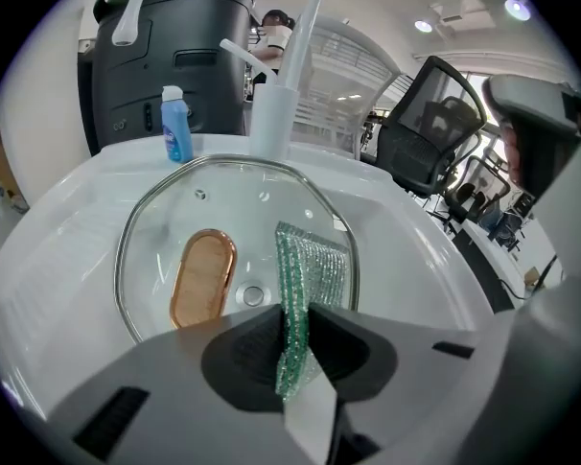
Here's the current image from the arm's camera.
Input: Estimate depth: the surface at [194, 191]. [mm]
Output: 192 mm
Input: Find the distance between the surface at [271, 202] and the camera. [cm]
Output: 21.6 cm
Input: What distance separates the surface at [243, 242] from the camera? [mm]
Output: 244 mm
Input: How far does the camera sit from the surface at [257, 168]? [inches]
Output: 7.4 in
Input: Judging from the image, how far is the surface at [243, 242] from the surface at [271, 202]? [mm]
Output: 86 mm
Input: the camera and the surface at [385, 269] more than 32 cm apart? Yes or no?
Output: No
